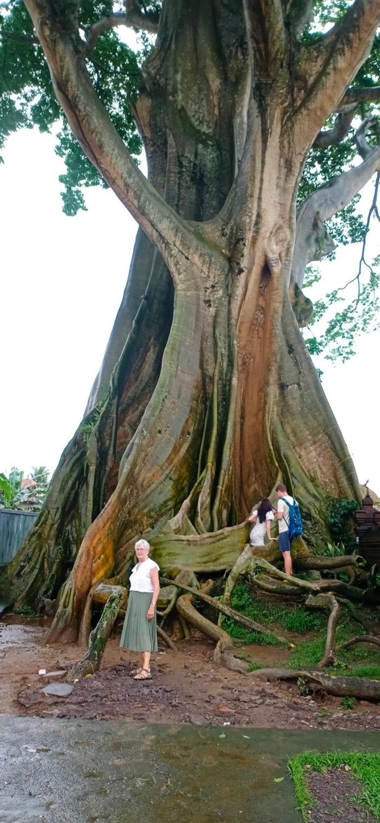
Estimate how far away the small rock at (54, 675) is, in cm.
476.2
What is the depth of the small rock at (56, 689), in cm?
435.5
